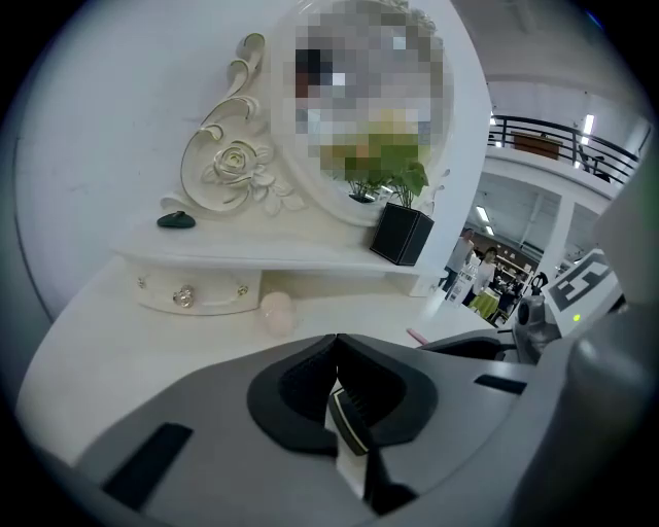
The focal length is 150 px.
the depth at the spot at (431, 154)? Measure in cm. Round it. 38 centimeters.
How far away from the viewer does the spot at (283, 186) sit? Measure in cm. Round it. 25 centimeters.
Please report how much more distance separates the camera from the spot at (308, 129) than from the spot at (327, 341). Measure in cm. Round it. 11 centimeters.
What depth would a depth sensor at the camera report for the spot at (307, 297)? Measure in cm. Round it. 27 centimeters.
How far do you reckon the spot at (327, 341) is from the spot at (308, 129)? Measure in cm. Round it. 29 centimeters.
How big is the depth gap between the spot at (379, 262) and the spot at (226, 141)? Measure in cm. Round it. 12 centimeters.
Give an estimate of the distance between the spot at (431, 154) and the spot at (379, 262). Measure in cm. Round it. 41 centimeters.
